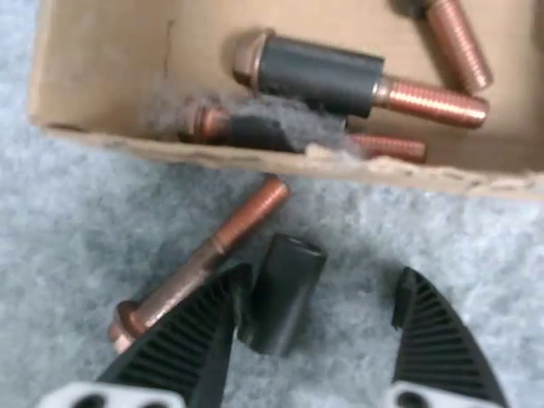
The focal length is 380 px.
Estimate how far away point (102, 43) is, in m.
0.110
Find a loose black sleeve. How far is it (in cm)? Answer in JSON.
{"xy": [285, 293], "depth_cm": 11.8}
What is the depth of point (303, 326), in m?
0.121
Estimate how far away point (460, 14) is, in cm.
11.2
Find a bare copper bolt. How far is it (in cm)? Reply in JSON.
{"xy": [205, 259], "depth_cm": 12.4}
